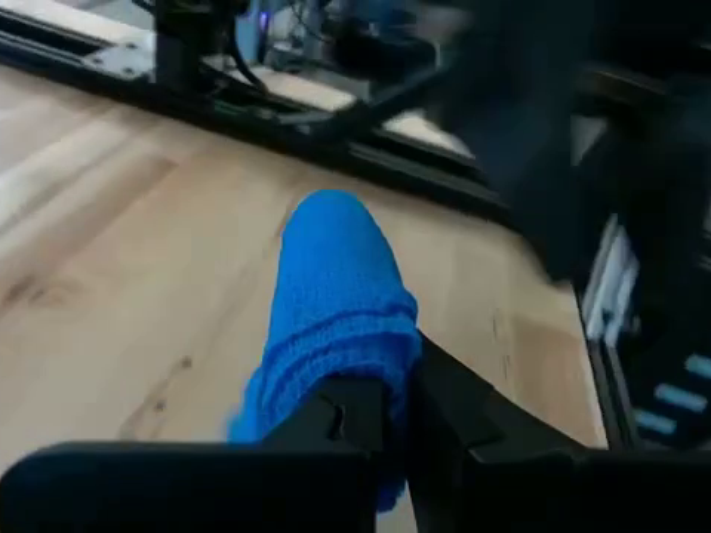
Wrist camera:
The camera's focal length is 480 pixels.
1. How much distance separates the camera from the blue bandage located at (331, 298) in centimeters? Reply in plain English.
Relative to the camera, the blue bandage located at (331, 298) sits at a depth of 9.5cm.
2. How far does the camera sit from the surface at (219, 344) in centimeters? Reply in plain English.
The surface at (219, 344) appears at a camera distance of 25.3cm.
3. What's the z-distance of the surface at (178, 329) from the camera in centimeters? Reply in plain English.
The distance from the camera to the surface at (178, 329) comes out to 25.3cm.
